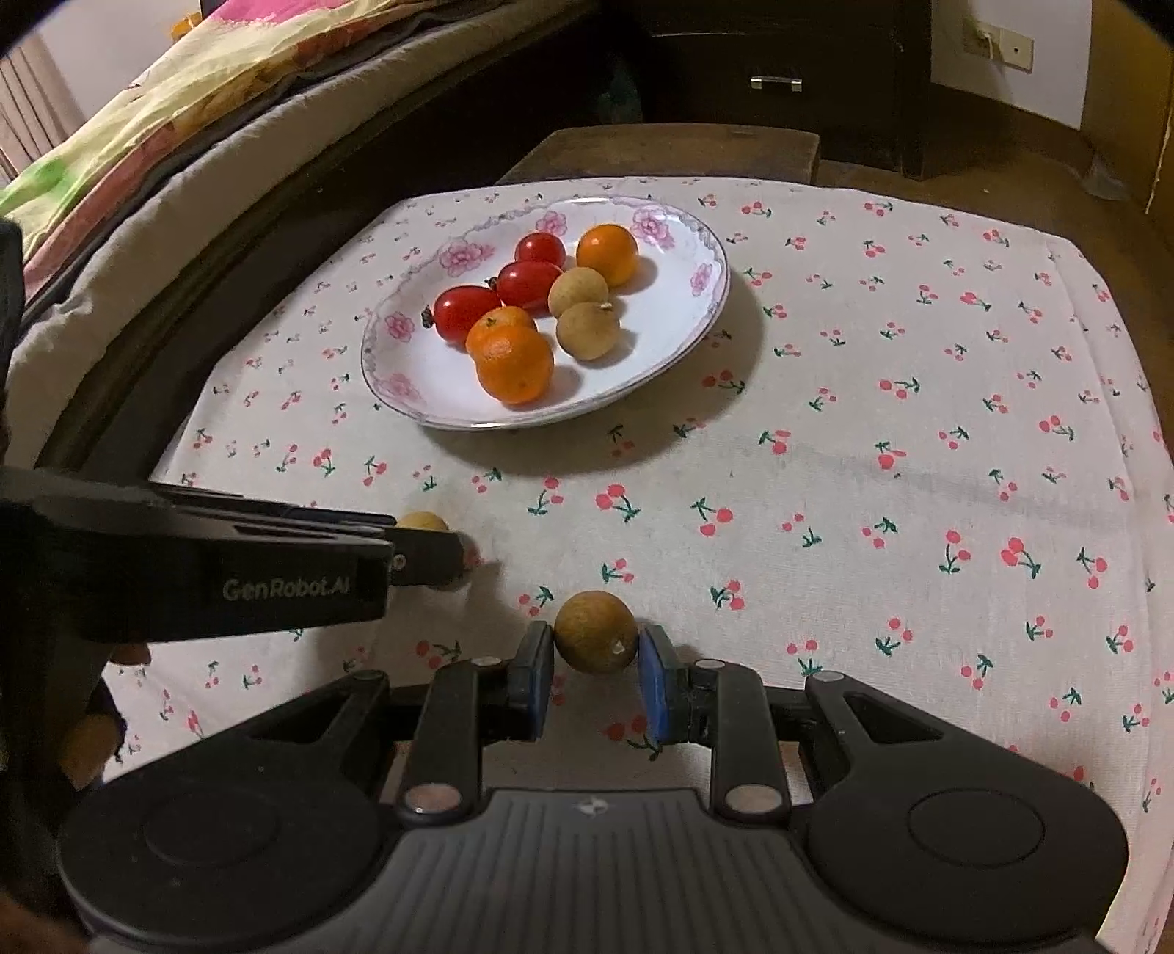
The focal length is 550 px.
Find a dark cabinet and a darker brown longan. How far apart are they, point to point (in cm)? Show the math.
Dark cabinet: pixel (771, 74), depth: about 69.0 cm
Darker brown longan: pixel (595, 630), depth: about 14.0 cm
Gap in the image plane: about 85.2 cm
Depth gap = 69.0 - 14.0 = 55.0 cm
Distance = sqrt(gap in the image plane^2 + depth gap^2) = sqrt(85.2^2 + 55.0^2) = 101.4 cm
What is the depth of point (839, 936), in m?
0.034
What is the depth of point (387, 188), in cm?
44.1
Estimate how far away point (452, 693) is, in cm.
8.6
